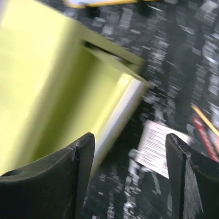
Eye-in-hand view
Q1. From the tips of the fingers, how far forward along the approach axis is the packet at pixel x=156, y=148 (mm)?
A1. 99mm.

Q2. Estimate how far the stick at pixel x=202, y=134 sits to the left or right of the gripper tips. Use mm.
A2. Right: 109mm.

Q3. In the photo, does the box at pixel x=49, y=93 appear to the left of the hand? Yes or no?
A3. Yes.

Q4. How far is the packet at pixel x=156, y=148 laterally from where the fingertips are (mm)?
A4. Right: 39mm.

